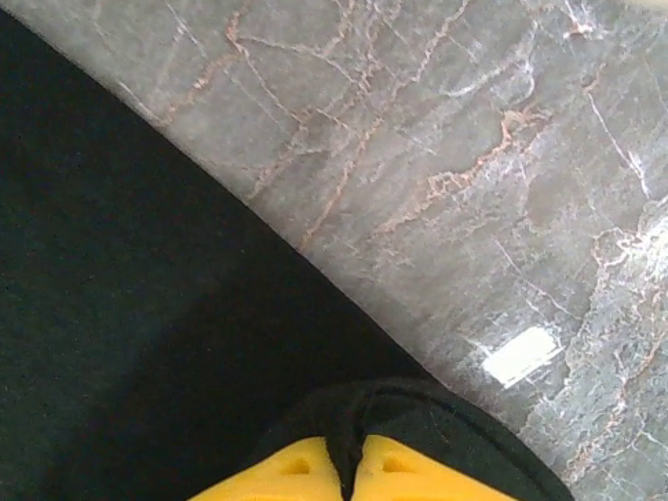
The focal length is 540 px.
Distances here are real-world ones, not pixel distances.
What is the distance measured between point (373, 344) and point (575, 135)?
0.074 m

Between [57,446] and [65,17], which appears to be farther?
[57,446]

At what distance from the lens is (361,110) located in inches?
5.03

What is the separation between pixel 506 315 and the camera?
0.143 m

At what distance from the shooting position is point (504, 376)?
14.7 centimetres

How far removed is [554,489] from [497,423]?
0.028m

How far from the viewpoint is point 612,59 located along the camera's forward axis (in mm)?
132

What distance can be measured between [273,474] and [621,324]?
0.115m

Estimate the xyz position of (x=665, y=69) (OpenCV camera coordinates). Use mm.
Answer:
(84, -46, 134)

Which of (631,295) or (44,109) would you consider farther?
(631,295)

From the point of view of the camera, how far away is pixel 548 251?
5.54 inches

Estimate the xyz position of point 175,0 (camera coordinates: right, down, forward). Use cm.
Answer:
(-3.4, -5.4, 11.9)

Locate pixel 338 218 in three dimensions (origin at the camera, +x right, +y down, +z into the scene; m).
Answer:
(0.001, -0.008, 0.133)

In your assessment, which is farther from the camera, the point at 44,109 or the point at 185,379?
the point at 185,379

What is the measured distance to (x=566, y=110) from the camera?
13.3 cm

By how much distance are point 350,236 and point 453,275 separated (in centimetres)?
2.9

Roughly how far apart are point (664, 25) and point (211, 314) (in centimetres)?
13.4

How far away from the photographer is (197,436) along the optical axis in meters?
0.144

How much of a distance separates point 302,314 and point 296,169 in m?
0.037

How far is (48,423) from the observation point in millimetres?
138

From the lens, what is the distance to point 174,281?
0.442ft
